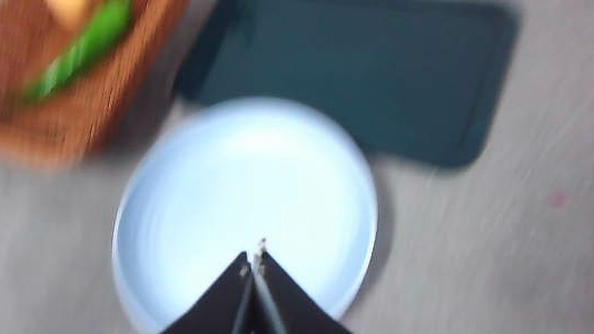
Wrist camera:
Q: If the pepper located at column 109, row 21 slid sideways at a constant speed, which way, right or left, would get it out of the photo later?
A: right
Q: If a grasp were aimed at the exact centre of this view, on which side of the gripper would the pepper located at column 109, row 21 be, right or left?
A: left
